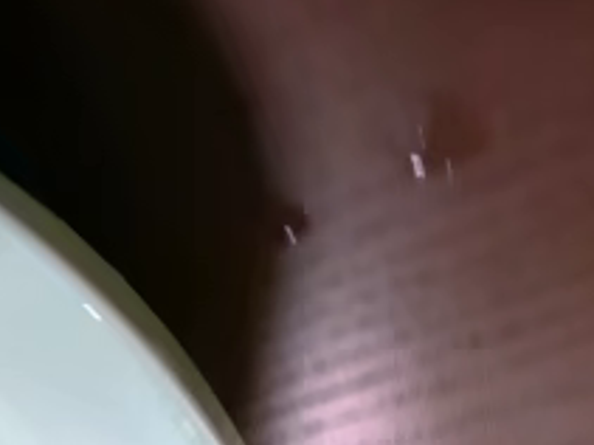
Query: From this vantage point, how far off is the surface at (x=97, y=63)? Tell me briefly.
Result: Roughly 0.132 m from the viewpoint.
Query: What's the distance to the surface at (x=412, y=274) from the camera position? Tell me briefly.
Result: Approximately 0.146 m.
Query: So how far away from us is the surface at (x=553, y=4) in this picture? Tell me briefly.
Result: Roughly 0.132 m.
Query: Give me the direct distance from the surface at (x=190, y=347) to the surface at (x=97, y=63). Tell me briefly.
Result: Best guess: 0.048 m.
